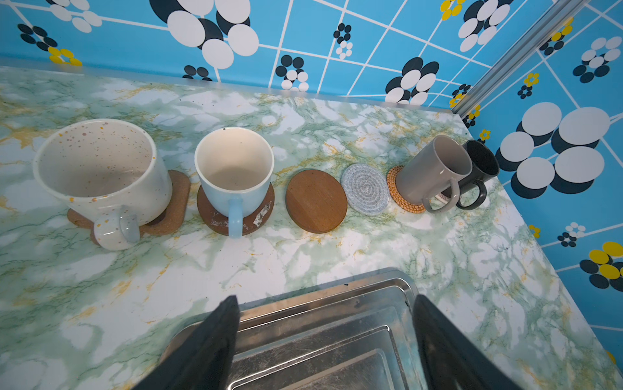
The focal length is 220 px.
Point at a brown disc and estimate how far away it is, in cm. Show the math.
Pixel: (316, 203)
Edges: (316, 170), (316, 233)
Size in the image = 233 - 170 = 63 px
Actual size: about 10.9 cm
Depth = focal length * actual size / size in the image = 220 * 10.9 / 63 = 38.1 cm
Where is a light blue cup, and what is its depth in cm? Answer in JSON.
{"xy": [234, 157], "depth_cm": 28.8}
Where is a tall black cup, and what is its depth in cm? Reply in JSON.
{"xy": [485, 168], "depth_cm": 45.0}
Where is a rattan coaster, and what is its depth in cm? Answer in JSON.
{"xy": [416, 209], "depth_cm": 44.4}
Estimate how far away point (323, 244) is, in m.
0.351
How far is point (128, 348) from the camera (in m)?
0.229
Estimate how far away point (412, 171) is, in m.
0.409
